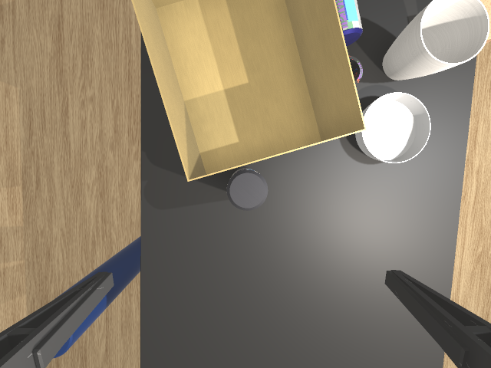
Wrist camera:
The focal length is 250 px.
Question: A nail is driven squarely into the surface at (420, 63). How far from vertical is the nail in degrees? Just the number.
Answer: 86

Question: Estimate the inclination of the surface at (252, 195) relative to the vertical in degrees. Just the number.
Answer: 90

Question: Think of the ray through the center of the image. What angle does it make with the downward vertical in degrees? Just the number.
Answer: 5

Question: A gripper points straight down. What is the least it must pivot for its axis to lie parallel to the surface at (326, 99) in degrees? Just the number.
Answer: 0

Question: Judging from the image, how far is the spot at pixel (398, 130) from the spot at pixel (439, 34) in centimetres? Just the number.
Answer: 15.1

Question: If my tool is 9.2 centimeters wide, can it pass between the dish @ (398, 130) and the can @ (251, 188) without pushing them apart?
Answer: yep

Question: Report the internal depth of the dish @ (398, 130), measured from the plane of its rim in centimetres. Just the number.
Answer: 2.8

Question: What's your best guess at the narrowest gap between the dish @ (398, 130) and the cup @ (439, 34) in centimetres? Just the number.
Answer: 2.4

